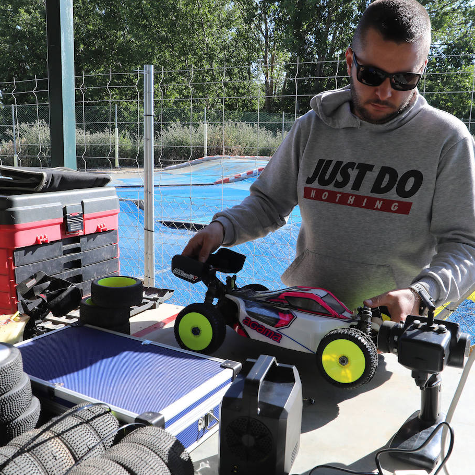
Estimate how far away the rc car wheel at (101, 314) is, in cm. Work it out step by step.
Edge pixels: (79, 307), (129, 318)
Physical size ≈ 11.5 cm
Size in the image = sqrt((129 - 79)^2 + (318 - 307)^2) = 51 px
Focal length ≈ 480 px
Depth = focal length * physical size / size in the image = 480 * 11.5 / 51 = 108.2 cm
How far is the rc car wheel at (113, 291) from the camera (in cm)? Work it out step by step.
Edge pixels: (90, 291), (143, 291)
Physical size ≈ 11.2 cm
Size in the image = 143 - 90 = 53 px
Depth = focal length * physical size / size in the image = 480 * 11.2 / 53 = 101.4 cm
